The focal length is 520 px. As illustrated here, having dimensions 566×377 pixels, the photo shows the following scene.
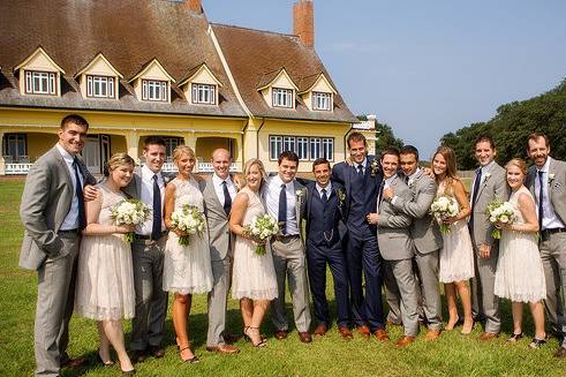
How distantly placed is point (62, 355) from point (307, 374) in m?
2.81

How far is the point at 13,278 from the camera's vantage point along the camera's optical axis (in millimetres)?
10190

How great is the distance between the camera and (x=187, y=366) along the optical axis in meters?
6.10

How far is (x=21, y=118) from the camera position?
103 ft

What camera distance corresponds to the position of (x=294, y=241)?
708 cm

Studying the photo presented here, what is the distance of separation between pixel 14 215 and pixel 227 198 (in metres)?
13.8

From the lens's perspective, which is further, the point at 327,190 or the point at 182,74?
the point at 182,74

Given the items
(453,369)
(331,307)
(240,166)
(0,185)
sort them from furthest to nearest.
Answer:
(240,166) → (0,185) → (331,307) → (453,369)

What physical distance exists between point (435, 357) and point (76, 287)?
422 centimetres

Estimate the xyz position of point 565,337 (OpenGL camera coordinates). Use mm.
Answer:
(3505, -1846, -6292)

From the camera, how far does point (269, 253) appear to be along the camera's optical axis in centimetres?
684

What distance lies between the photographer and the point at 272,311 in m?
7.32

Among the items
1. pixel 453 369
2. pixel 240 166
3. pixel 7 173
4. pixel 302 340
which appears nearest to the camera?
pixel 453 369

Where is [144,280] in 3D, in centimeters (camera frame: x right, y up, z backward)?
(-164, -110, -624)

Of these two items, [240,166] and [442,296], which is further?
[240,166]

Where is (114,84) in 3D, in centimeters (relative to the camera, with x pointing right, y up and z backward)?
(-1047, 647, -3289)

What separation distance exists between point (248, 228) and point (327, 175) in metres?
1.44

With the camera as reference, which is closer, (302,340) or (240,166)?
(302,340)

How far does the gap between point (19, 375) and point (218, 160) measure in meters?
3.26

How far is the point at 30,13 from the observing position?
33449 millimetres

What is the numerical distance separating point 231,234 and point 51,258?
2.29m

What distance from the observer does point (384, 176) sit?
23.4 feet

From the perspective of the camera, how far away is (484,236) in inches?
277
